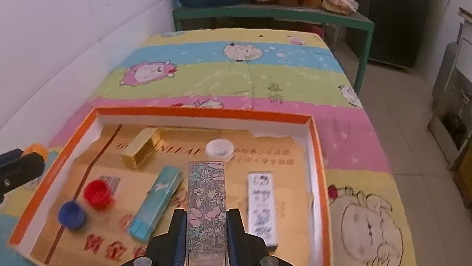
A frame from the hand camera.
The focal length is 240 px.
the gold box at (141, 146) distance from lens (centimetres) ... 27
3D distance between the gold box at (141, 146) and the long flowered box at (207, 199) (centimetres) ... 17
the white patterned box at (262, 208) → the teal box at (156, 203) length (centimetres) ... 10
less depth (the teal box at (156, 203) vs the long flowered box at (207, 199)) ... long flowered box
